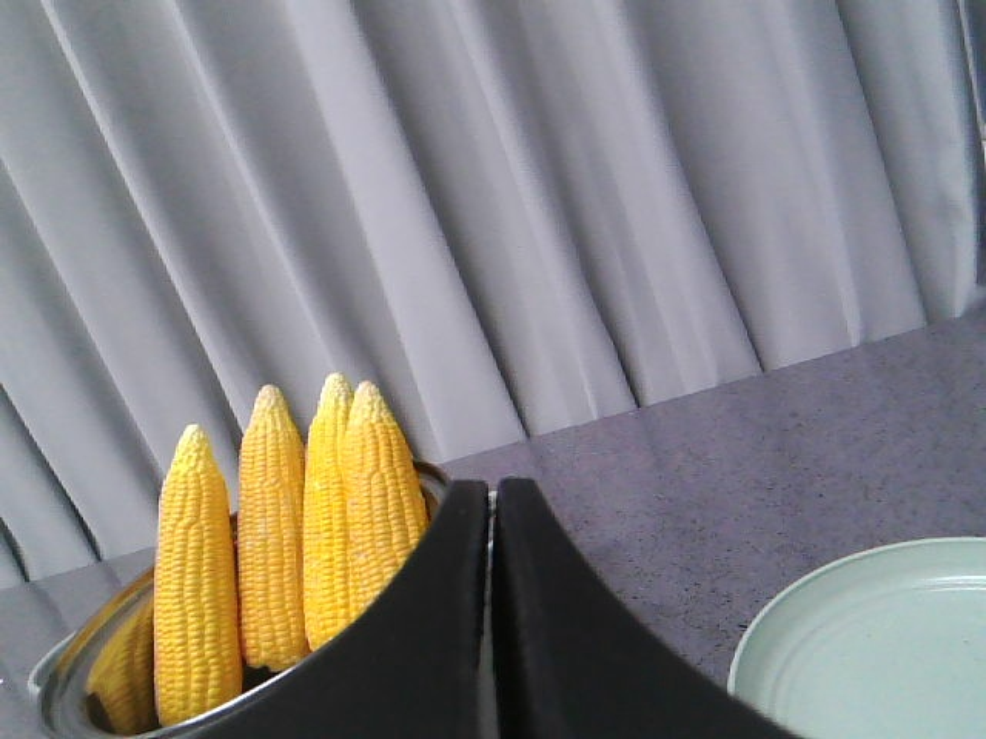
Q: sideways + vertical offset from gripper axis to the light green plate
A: 18.9 cm right, 20.8 cm down.
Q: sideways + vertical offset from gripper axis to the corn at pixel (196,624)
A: 16.9 cm left, 24.1 cm down.
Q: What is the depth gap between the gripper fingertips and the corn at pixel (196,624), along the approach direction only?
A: 26.0 cm.
